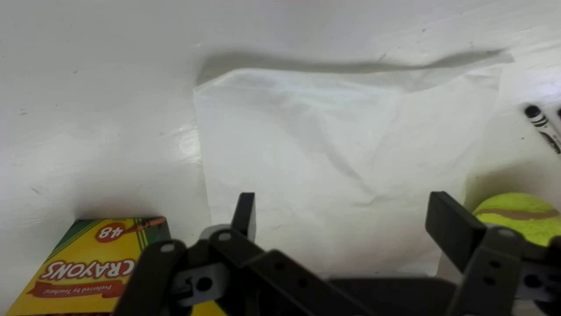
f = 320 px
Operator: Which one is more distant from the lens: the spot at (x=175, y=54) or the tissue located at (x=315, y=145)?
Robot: The tissue located at (x=315, y=145) is further.
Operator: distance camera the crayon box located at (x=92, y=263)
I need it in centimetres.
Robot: Close to 23cm.
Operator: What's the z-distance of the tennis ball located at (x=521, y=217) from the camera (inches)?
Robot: The tennis ball located at (x=521, y=217) sits about 9in away.
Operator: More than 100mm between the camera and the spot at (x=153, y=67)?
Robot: yes
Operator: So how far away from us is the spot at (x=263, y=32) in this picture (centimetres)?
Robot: 19cm, roughly.
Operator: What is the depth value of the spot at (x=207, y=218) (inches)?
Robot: About 11in.
